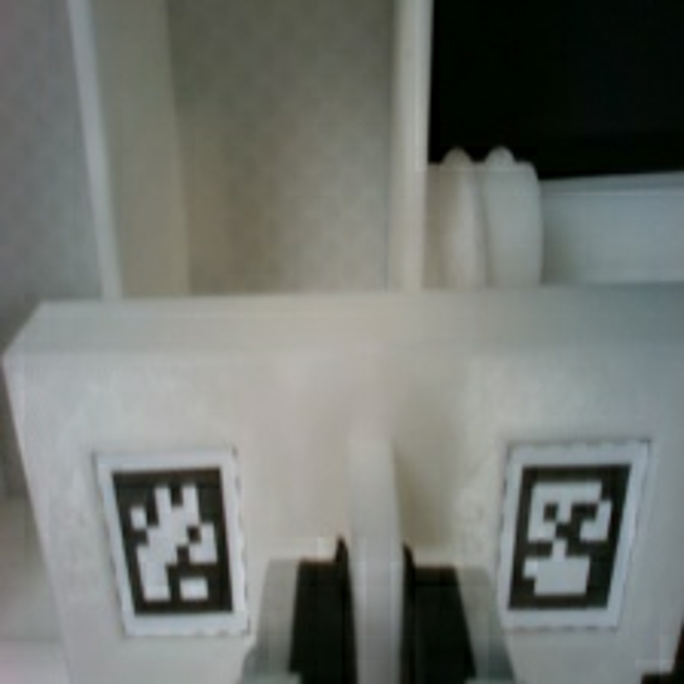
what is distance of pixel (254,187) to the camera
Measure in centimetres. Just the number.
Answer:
13.4
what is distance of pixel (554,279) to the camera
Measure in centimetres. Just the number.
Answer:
12.7
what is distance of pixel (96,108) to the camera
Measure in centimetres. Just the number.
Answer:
9.3
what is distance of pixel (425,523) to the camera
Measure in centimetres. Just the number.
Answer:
7.8
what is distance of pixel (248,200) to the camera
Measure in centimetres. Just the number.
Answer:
13.5
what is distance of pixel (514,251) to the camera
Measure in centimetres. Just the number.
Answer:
9.8
